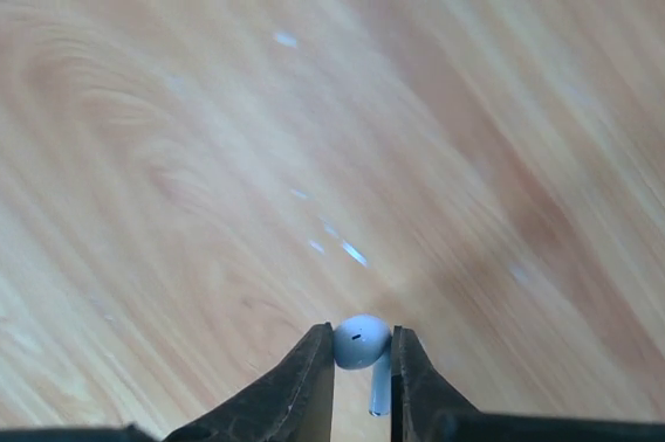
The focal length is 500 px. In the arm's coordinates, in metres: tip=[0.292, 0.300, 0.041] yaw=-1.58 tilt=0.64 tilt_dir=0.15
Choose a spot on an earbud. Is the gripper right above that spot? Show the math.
Earbud: at (361, 336)
Where the gripper would land: (368, 310)
Error right in the picture ≈ 0.005 m
Error up in the picture ≈ 0.006 m (measured in the arm's xy plane; from this camera angle, the point appears below the landing spot)
Picture right, in the arm's axes = (cos(yaw), sin(yaw)) = (cos(-1.58), sin(-1.58)) = (-0.009, -1.000)
Picture up, in the arm's axes = (-sin(yaw), cos(yaw)) = (1.000, -0.009)
Move = error right * picture right + error up * picture up = 0.005 * (-0.009, -1.000) + 0.006 * (1.000, -0.009) = (0.006, -0.005) m
New position = tip + move = (0.292, 0.300) + (0.006, -0.005) = (0.298, 0.295) m
Distance to move = sqrt(0.006^2 + (-0.005)^2) = 0.008 m
Lined up (within 0.02 m)? 0.008 < 0.02, so yes
